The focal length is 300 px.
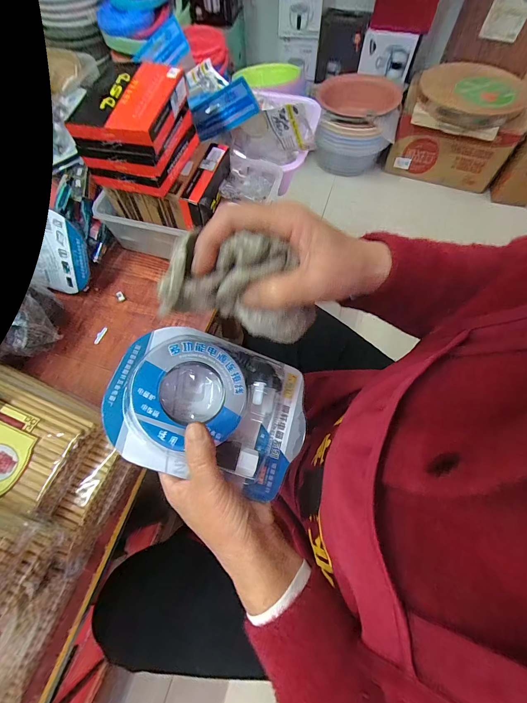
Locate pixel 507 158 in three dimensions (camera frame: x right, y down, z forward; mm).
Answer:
(974, -767, 1193)

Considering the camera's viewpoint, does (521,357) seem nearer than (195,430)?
Yes

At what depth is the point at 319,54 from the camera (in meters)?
1.208

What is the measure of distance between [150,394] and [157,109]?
359 mm

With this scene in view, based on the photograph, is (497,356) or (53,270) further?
(53,270)

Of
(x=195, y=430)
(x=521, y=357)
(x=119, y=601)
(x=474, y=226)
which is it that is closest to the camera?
(x=521, y=357)

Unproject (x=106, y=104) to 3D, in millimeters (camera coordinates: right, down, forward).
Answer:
(-193, -303, 367)

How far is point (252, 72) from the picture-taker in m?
1.196

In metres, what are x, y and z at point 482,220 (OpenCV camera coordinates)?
(1.002, -0.600, 1.373)

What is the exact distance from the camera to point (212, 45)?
3.575 feet

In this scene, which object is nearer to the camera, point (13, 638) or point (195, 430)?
point (195, 430)

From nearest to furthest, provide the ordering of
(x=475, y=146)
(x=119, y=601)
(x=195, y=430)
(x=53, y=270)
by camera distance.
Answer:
(x=195, y=430) < (x=119, y=601) < (x=53, y=270) < (x=475, y=146)

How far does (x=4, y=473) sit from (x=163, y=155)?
41.5cm

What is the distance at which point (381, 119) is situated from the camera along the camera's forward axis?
1087 mm

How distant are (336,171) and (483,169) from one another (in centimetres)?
58.8

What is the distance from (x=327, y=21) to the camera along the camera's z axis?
3.696ft

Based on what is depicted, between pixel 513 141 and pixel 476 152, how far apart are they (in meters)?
0.125

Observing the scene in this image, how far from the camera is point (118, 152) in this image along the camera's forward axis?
1.244ft

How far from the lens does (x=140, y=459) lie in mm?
244

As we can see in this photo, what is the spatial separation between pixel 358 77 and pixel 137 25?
907mm

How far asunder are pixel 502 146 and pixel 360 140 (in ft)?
1.796

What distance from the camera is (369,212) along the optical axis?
1405 millimetres

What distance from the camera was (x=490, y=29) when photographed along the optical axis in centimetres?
113.1
